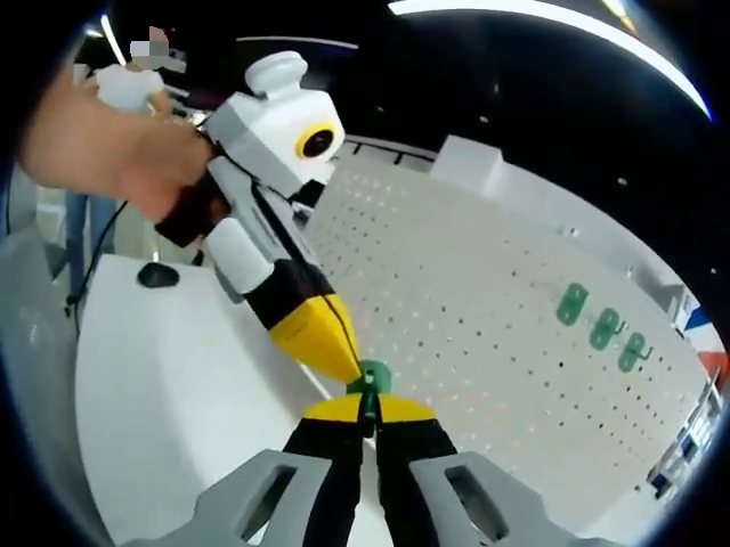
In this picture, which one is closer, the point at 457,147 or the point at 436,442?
the point at 436,442

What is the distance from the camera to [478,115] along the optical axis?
195.4cm

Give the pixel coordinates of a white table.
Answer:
(148, 389)

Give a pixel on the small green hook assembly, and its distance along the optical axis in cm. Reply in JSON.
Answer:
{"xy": [371, 378], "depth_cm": 12.0}

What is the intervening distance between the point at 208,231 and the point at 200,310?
0.38 meters

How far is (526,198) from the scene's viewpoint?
2.19 m

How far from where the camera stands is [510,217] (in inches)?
9.15

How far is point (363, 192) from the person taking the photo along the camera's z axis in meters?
0.36

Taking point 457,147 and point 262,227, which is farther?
point 457,147

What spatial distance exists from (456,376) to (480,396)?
3.8cm

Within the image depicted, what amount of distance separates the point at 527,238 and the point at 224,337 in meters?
0.47

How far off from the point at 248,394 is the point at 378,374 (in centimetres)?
26.1

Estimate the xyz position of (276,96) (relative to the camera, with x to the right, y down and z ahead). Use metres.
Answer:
(-0.053, -0.106, 0.101)

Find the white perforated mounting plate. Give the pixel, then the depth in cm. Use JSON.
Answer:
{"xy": [491, 286], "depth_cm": 24.1}

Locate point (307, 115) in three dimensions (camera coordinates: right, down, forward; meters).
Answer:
(-0.033, -0.089, 0.105)

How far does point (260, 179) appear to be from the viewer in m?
0.12

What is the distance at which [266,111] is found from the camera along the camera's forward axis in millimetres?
92

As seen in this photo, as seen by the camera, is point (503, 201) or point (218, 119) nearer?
point (218, 119)

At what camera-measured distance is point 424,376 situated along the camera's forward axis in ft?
0.90

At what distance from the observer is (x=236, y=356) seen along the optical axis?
13.27 inches
